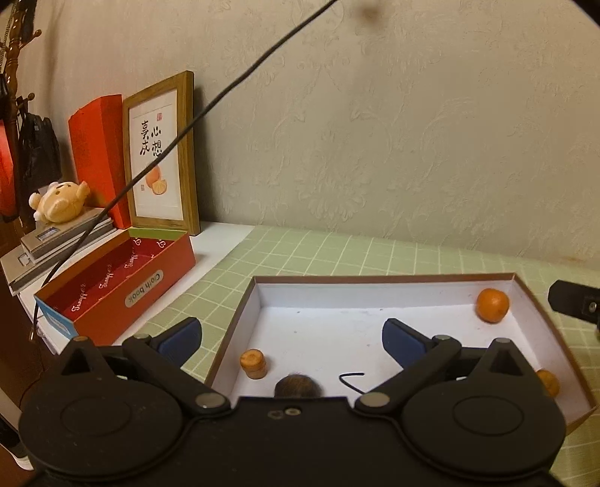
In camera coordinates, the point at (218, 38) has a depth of 41.9 centimetres.
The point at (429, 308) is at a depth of 30.2 centimetres.
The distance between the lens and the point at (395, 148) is 41.3 centimetres.
